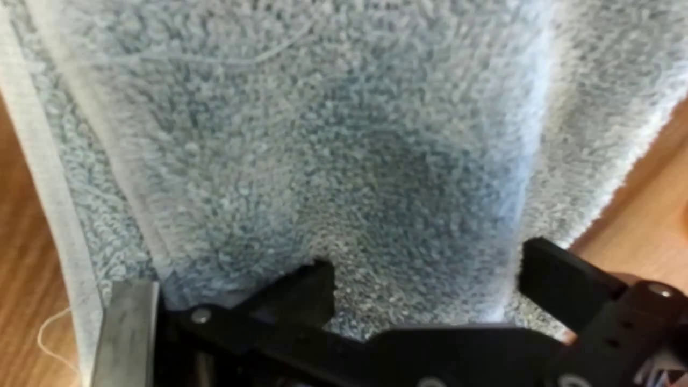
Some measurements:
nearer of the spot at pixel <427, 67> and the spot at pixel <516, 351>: The spot at pixel <516, 351>.
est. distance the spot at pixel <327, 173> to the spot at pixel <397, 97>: 3 centimetres.
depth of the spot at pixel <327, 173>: 12 centimetres.
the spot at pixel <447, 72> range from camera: 11 centimetres.
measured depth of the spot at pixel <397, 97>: 11 centimetres.
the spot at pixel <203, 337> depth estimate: 9 centimetres.
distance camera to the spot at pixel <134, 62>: 9 centimetres.
